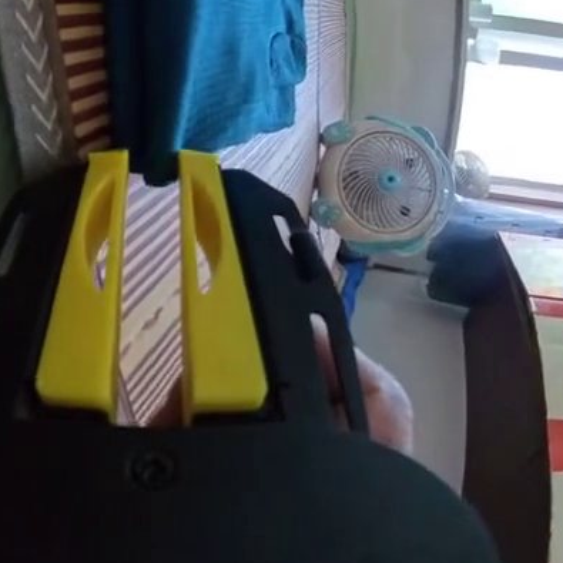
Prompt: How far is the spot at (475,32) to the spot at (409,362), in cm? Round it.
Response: I get 162 cm.

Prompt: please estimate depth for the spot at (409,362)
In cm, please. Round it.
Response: I'd say 196 cm.

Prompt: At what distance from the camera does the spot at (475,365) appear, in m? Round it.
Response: Depth: 1.84 m.

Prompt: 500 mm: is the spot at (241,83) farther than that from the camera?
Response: No.

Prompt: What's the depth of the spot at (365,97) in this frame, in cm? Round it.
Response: It's roughly 186 cm from the lens.

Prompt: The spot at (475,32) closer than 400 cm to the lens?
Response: Yes.

